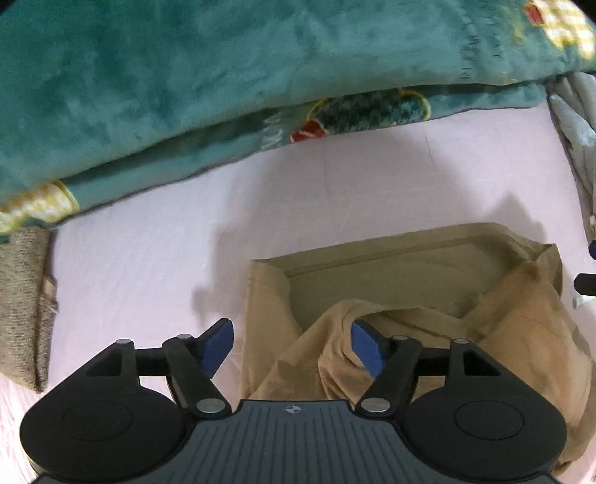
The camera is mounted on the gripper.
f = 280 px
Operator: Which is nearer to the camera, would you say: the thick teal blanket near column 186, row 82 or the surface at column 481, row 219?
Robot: thick teal blanket near column 186, row 82
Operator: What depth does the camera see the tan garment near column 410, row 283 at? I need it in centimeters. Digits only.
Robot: 24.2
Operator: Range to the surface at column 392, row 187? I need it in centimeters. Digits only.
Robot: 27.1
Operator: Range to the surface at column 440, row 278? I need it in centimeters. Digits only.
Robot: 24.1
